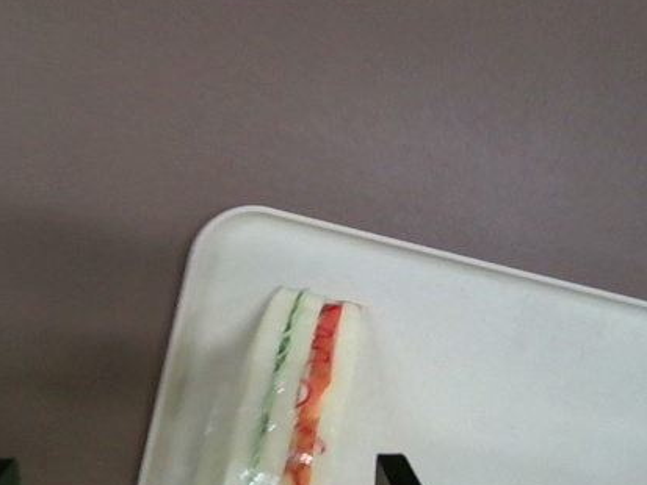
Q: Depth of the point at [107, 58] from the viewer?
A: 0.318 m
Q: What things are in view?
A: Wrapped sandwich, white tray, dark gripper tips
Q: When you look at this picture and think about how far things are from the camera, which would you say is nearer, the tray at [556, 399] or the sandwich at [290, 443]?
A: the sandwich
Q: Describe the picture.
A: A sandwich with green and red fillings in clear wrapping lies on a white tray on a brownish surface, with dark gripper tips at the bottom edge.
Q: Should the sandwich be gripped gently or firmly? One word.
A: Gently
